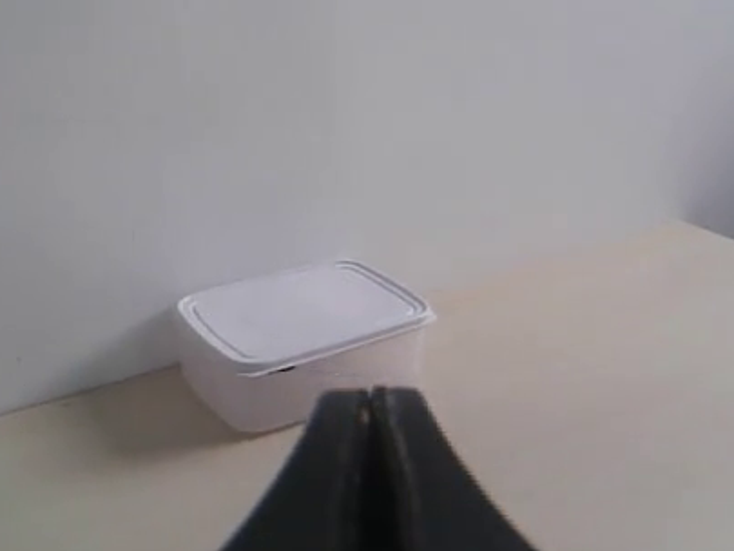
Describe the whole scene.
A white, lidded rectangular container sits on a light tan surface close to a plain pale wall. Dark, blurry gripper fingers point into the view from the bottom edge. The rest of the surface in view is empty.
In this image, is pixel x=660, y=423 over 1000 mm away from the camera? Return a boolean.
false
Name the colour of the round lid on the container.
The lid is rectangular, not round; it's white.
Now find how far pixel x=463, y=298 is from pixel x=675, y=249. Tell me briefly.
Somewhere around 295 mm.
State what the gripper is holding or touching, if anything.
The gripper doesn't appear to be holding or touching anything.
